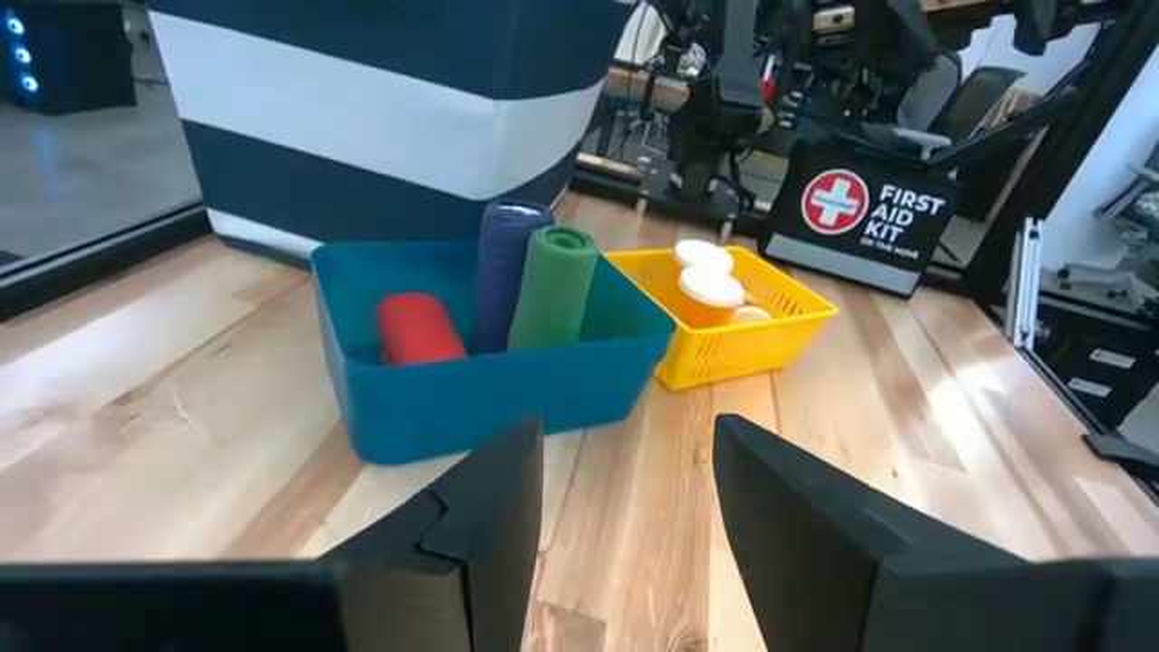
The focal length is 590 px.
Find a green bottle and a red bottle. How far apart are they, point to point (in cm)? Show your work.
Green bottle: pixel (551, 287), depth ≈ 31.1 cm
Red bottle: pixel (421, 330), depth ≈ 33.4 cm
Difference across the image ≈ 7.9 cm
Depth difference = 33.4 − 31.1 = 2.3 cm
Total distance = √(difference across the image² + depth difference²) = √(7.9² + 2.3²) = 8.2 cm
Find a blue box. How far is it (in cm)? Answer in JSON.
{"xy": [507, 272], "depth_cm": 34.0}
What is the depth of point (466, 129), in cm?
35.4
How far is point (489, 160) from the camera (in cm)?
36.5
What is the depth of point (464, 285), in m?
0.39
